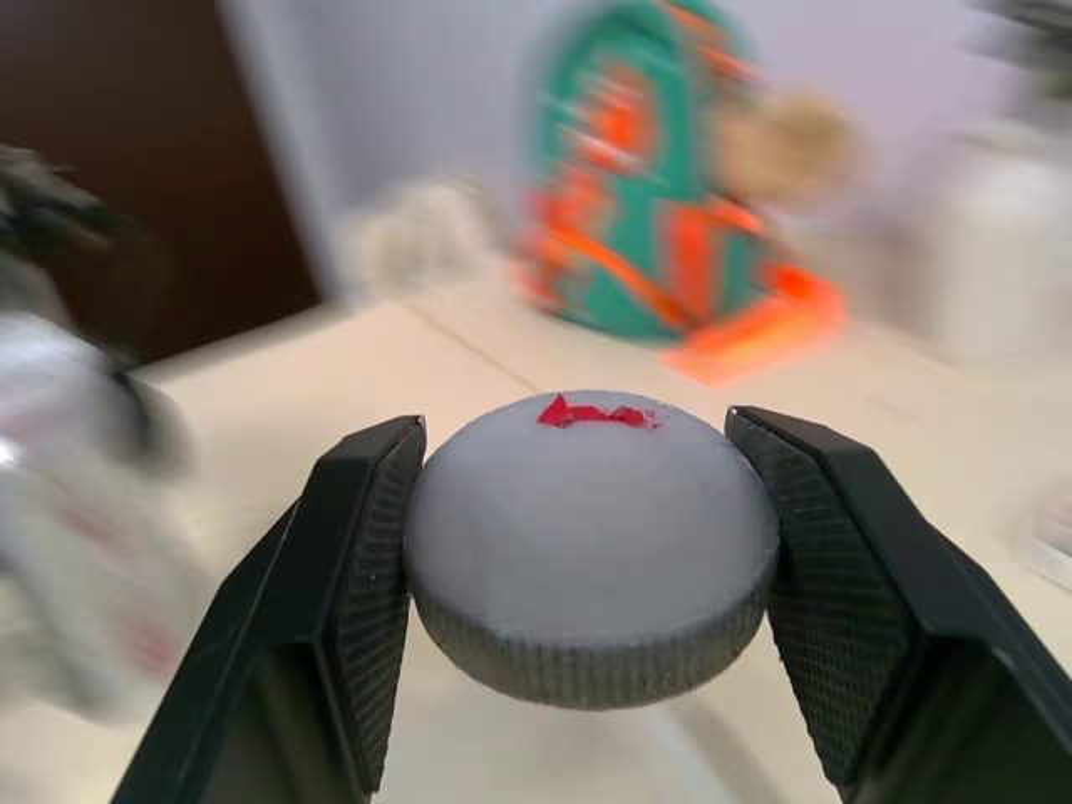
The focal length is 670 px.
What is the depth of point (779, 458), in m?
0.082
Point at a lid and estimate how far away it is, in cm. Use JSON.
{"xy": [590, 543], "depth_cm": 7.5}
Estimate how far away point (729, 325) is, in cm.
49.6
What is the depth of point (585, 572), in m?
0.072
